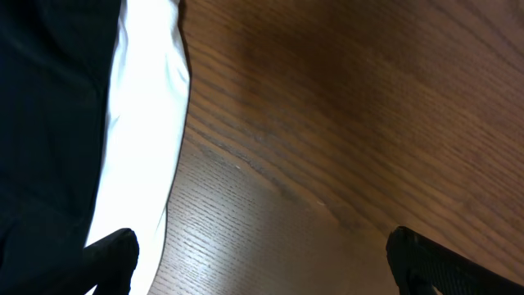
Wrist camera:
Q1. Identify whether the black garment at (57,32) is left or right of the gripper in the image.
A. left
B. right
A1. A.

Q2. Is the white garment at (150,74) within a radius of 0.1 meters around the gripper fingertips?
A. Yes
B. No
A2. B.

Q3. Report the depth value at the black garment at (57,32).
A. 0.194 meters
B. 0.347 meters
A3. A.

Q4. Does the robot need to move its hand up or down, as its camera sees things, to point at the black garment at (57,32)?
A. up
B. down
A4. A.

